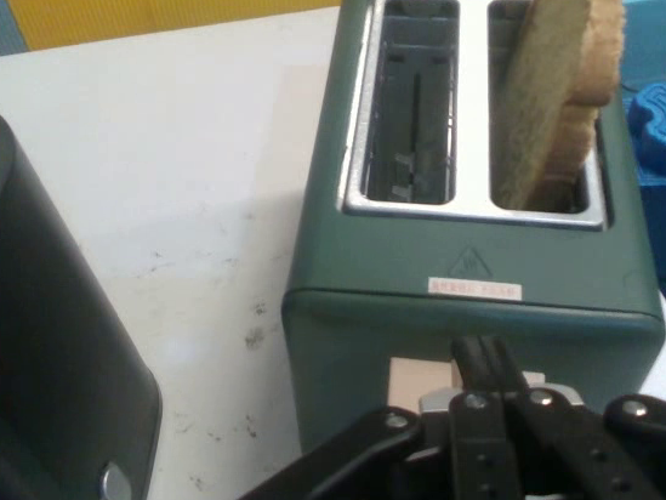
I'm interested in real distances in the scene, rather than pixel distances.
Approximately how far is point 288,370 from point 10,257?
0.18 meters

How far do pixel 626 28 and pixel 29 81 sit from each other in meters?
0.83

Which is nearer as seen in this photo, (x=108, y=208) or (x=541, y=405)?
(x=541, y=405)

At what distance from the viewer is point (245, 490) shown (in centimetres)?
35.7

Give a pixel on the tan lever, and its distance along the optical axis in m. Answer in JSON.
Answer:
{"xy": [411, 381], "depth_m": 0.229}

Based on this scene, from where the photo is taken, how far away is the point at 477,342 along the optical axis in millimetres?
174

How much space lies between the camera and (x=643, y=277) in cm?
24.1

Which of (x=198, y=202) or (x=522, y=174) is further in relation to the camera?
(x=198, y=202)

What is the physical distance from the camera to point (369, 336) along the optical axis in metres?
0.25

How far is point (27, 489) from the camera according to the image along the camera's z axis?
0.26 m

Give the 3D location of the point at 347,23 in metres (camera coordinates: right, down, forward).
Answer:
(0.007, -0.104, 0.339)

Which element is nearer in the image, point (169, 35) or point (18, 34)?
point (169, 35)

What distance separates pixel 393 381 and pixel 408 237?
0.05 metres

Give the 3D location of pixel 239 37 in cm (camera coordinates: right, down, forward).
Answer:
(-7.5, -17.3, 60.1)

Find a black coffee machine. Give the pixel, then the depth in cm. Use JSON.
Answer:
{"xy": [35, 369], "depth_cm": 25.9}

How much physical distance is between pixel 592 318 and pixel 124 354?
0.686ft

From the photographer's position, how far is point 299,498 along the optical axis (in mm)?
113

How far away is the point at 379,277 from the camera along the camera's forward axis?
9.58 inches

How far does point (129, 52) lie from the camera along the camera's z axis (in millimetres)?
592

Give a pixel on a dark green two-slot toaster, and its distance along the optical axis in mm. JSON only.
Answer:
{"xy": [472, 260], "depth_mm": 246}
